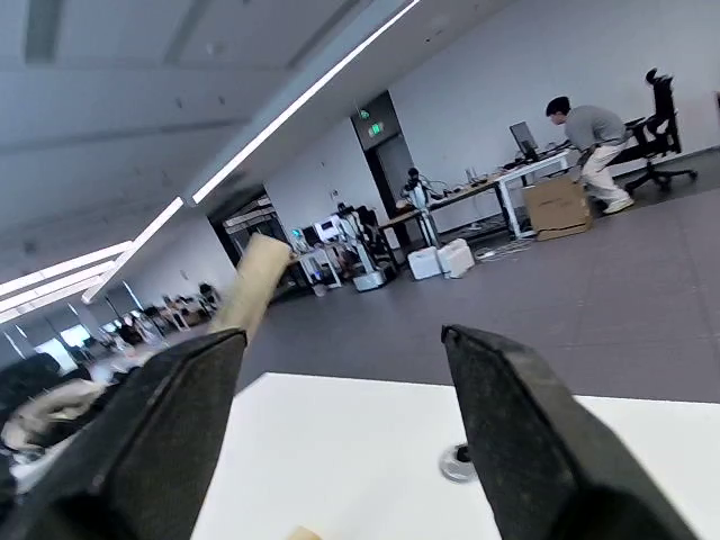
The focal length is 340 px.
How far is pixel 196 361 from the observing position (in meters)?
0.072

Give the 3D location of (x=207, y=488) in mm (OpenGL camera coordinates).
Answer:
(-33, -43, -76)

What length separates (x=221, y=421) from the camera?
8.3 centimetres

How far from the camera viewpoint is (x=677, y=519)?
45 mm

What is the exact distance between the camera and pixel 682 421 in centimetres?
28.1

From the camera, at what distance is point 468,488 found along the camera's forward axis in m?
0.316

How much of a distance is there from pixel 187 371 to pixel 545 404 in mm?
67

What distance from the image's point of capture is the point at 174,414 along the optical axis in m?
0.064

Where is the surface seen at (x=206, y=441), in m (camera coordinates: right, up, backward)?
(-0.033, -0.033, -0.076)

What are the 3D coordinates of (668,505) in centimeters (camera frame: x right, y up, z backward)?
(4.2, -2.9, -4.5)

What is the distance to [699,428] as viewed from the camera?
26.9cm

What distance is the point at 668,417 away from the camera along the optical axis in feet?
0.947

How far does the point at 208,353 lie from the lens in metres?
0.077

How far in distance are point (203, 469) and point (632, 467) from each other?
7.9 cm
